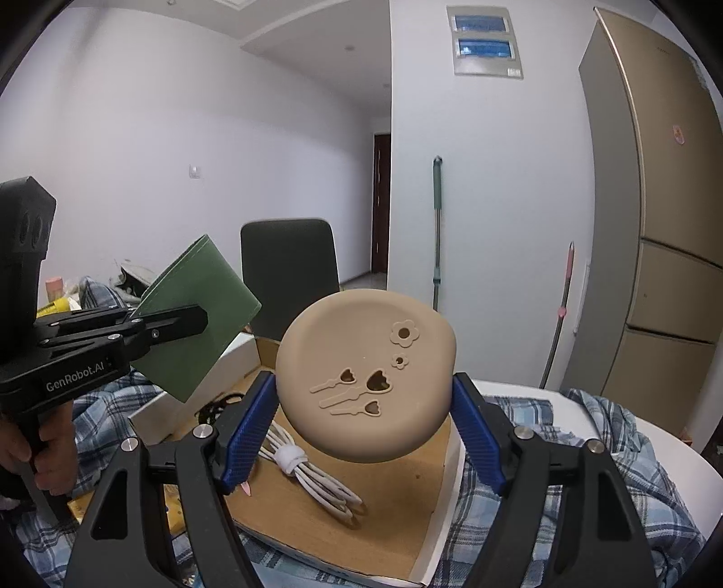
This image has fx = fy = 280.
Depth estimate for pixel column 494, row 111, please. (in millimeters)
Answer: The camera is 906 millimetres from pixel column 494, row 111.
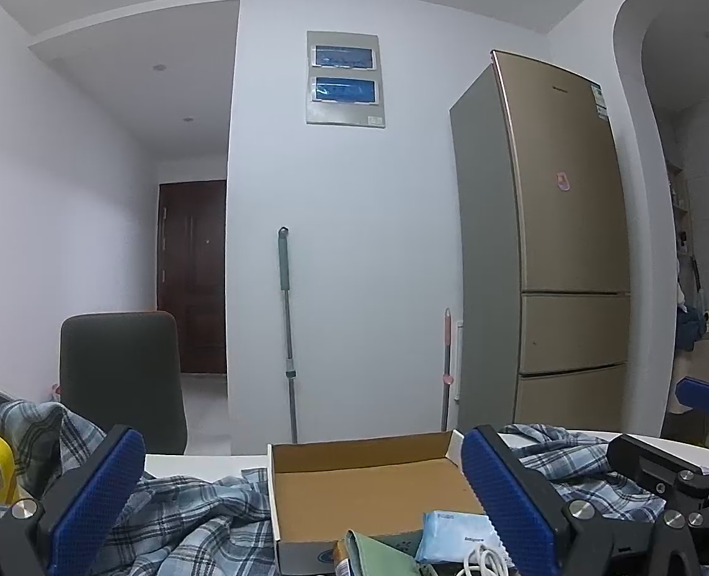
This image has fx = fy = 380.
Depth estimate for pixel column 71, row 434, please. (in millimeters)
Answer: The camera is 227 millimetres from pixel column 71, row 434.
